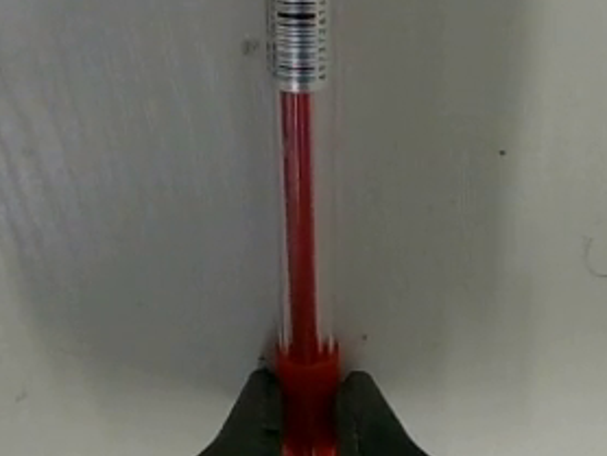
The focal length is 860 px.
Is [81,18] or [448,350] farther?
[448,350]

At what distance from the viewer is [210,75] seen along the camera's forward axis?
4.65 inches

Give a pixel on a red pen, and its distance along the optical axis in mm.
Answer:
(298, 60), 114 mm

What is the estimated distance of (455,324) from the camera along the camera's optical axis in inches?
5.53

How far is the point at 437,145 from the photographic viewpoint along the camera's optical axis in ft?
0.406

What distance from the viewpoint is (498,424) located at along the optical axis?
0.152m

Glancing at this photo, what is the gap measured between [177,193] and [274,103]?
0.066ft

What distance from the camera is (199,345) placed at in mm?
143

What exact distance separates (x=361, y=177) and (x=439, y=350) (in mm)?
36

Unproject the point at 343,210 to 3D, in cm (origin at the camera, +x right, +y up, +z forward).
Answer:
(0.6, 0.3, 12.9)

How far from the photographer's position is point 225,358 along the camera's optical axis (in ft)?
0.473

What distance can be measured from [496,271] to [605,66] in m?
0.036

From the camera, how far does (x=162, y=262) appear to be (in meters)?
0.134

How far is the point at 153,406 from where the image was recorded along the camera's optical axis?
0.150 m

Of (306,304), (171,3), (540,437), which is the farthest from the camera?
(540,437)

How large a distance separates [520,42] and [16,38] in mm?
67

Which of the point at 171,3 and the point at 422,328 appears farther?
the point at 422,328

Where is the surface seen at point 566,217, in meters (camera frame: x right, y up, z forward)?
(0.040, 0.002, 0.130)
